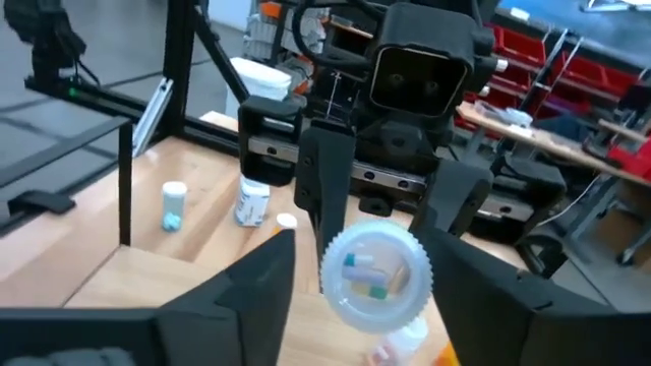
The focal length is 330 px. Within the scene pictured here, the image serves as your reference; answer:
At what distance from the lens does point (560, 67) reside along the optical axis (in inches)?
156.83

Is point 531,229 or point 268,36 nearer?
point 531,229

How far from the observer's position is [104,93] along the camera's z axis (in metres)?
0.656

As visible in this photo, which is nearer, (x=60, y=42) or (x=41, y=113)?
(x=60, y=42)

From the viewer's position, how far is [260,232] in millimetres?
472

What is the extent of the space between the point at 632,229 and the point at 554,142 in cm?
137.2

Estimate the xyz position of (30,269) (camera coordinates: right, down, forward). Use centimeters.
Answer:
(-29.3, 8.3, 32.0)

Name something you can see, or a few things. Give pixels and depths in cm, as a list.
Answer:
- cap (376, 269): 9.4 cm

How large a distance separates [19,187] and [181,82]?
287 mm

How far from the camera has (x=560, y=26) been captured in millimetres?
4079

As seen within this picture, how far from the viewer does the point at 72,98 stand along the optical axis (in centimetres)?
62.6

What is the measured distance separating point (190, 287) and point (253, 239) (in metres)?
0.154

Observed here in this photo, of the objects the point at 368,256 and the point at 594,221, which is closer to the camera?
the point at 368,256

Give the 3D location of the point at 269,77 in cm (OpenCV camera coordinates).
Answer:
(-39.9, -73.5, 224.2)

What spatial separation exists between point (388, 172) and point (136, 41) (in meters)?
4.611

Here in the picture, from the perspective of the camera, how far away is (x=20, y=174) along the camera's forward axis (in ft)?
0.574

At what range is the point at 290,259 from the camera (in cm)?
9.3

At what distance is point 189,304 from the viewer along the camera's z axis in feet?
0.192
